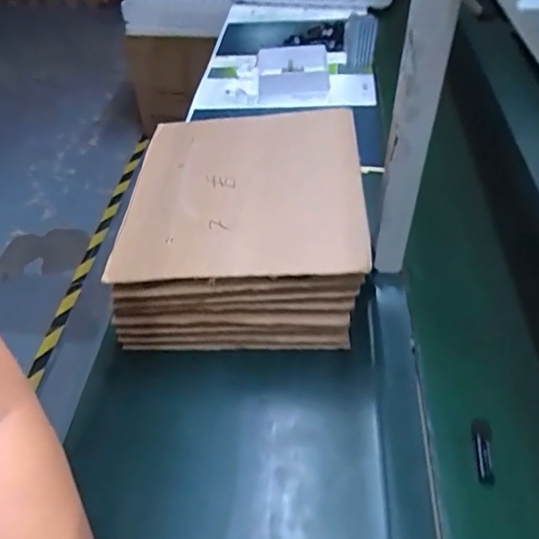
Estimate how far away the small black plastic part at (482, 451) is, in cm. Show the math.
Endpoints: (480, 419), (485, 484)
Real span: about 7.2 cm
Span in pixels = sqrt((485 - 480)^2 + (484 - 419)^2) = 65 px
Focal length: about 520 px
Distance from the camera = focal length * real span / span in pixels = 520 * 7.2 / 65 = 57.6 cm
